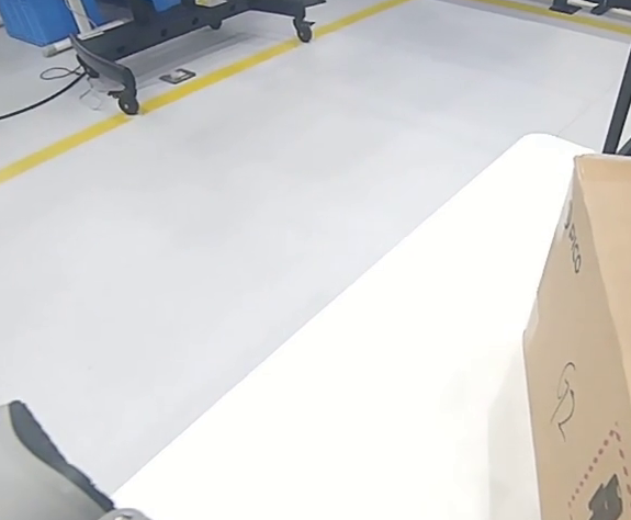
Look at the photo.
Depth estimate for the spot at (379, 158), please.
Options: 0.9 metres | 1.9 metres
1.9 metres
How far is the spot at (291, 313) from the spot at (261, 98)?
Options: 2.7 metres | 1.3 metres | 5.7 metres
1.3 metres
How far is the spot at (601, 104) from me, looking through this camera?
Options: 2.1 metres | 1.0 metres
2.1 metres
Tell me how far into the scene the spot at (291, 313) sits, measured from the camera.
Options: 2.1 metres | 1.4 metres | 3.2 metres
1.4 metres
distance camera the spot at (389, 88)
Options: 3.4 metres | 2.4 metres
2.4 metres
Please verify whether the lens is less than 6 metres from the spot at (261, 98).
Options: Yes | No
Yes
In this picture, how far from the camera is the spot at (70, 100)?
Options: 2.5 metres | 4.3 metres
2.5 metres
